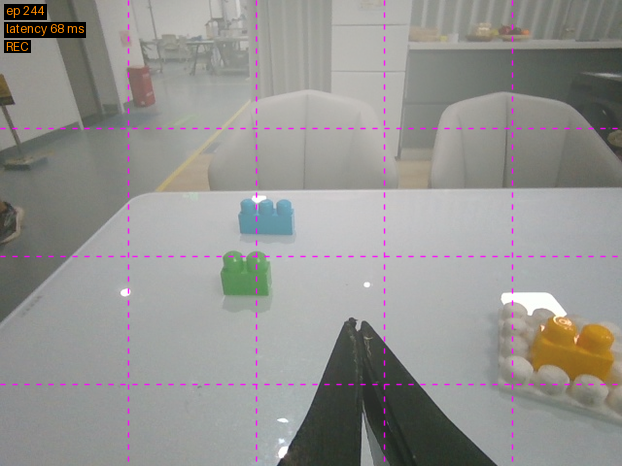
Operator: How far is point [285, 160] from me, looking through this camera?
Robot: About 104.8cm.
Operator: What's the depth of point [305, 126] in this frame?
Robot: About 103.1cm.
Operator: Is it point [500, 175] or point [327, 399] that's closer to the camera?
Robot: Point [327, 399].
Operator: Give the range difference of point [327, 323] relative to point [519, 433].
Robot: About 14.0cm.
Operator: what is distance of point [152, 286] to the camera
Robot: About 56.3cm.
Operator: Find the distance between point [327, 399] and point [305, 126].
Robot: About 101.5cm.
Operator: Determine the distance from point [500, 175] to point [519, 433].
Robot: About 79.9cm.
